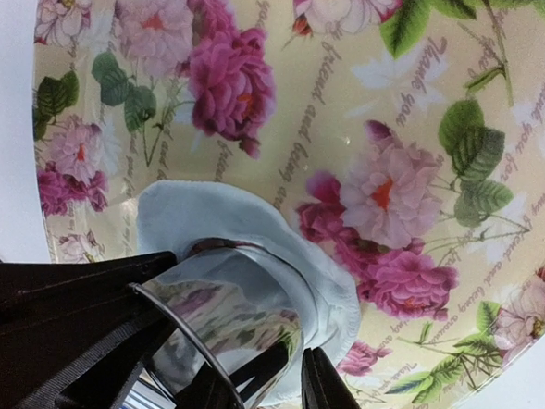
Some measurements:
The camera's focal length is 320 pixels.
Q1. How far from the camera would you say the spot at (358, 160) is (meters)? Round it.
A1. 0.08

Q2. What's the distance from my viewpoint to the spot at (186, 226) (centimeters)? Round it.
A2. 11

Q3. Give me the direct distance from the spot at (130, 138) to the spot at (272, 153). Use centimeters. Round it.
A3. 6

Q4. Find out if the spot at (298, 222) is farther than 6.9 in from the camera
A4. Nope.

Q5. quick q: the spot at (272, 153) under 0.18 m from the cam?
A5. Yep.

